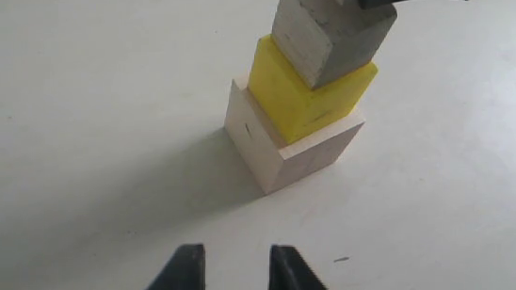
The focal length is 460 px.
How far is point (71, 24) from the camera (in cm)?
48.0
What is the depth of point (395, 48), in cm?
51.0
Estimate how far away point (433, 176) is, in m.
0.443
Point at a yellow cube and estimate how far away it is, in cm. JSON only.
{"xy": [298, 110], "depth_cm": 31.1}
